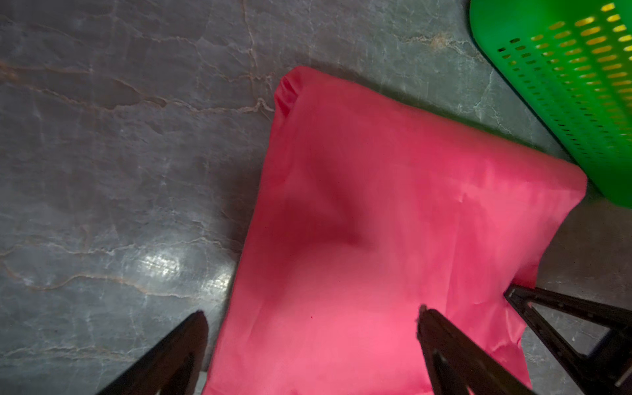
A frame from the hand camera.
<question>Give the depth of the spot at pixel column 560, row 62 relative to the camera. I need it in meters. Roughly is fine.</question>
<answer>0.15 meters.</answer>
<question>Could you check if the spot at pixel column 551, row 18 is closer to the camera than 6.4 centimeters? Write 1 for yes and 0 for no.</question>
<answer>0</answer>
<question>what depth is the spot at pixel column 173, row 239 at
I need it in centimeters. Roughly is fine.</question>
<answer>14 centimeters.</answer>
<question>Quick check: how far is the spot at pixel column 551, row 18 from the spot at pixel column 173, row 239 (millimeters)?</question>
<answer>264 millimeters.</answer>
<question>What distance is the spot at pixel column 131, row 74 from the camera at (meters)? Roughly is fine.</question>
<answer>0.13 meters.</answer>
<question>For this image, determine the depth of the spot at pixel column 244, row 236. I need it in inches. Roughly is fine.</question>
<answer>6 inches.</answer>
